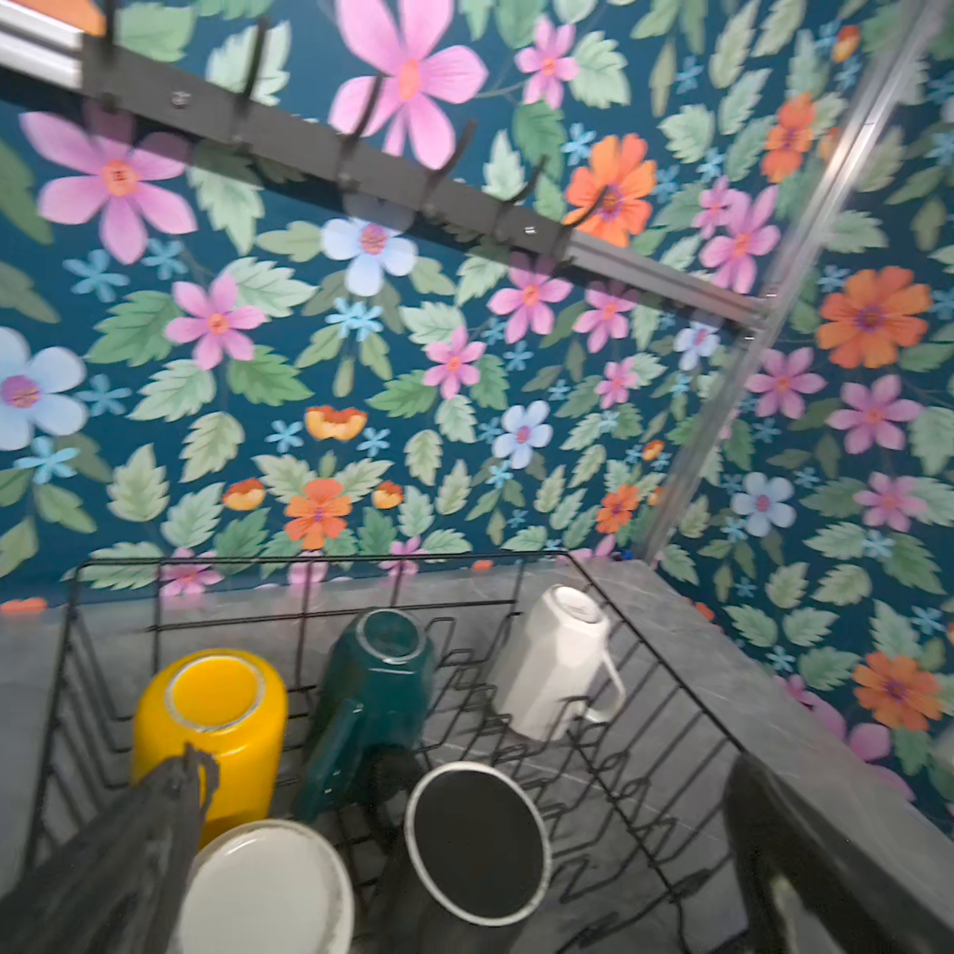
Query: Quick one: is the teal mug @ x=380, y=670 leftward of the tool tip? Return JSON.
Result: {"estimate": true}
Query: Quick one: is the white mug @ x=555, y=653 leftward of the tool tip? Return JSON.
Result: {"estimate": false}
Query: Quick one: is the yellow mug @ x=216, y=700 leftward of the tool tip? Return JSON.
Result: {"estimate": true}
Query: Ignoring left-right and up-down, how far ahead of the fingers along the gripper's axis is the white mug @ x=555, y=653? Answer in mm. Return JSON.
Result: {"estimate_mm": 273}
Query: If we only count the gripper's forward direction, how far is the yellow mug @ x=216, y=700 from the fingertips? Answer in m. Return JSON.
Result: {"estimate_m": 0.158}
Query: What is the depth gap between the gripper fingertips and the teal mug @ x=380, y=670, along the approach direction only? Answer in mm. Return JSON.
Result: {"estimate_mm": 189}
